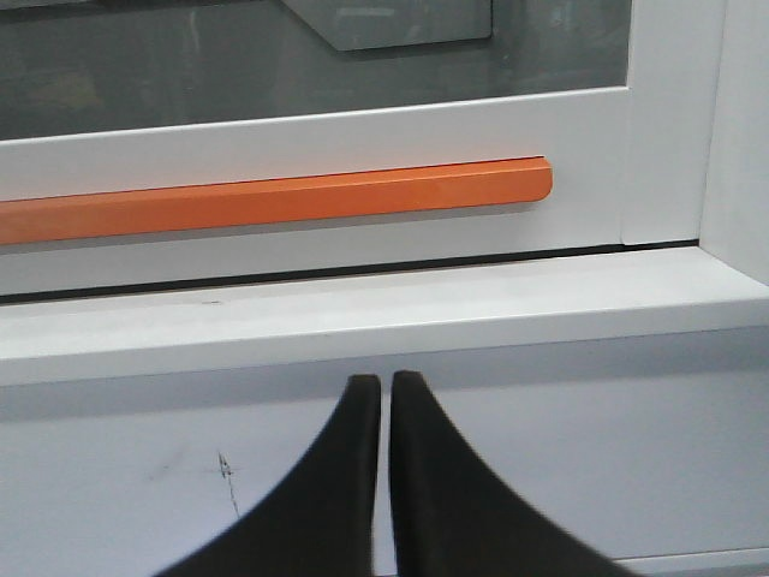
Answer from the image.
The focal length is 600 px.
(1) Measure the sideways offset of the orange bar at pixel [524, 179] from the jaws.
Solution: 8.7 cm right
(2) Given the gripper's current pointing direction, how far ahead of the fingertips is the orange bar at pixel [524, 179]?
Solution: 26.2 cm
